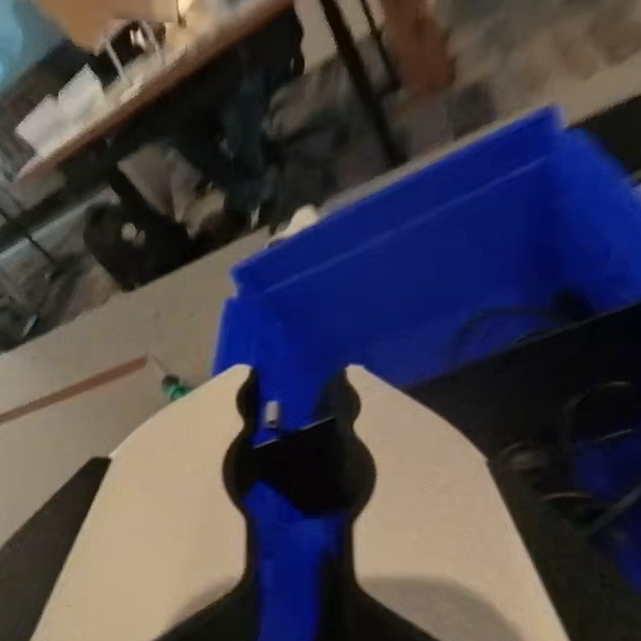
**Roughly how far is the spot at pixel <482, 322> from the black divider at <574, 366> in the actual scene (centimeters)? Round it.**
I get 13 centimeters.

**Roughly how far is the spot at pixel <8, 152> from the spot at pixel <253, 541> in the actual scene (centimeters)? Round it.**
I get 492 centimeters.

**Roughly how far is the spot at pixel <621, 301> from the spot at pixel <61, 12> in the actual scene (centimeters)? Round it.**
I get 184 centimeters.

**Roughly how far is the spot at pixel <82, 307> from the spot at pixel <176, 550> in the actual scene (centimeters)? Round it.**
I get 313 centimeters.

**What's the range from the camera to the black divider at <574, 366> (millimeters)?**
227 millimeters from the camera.

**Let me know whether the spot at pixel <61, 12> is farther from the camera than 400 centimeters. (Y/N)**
N

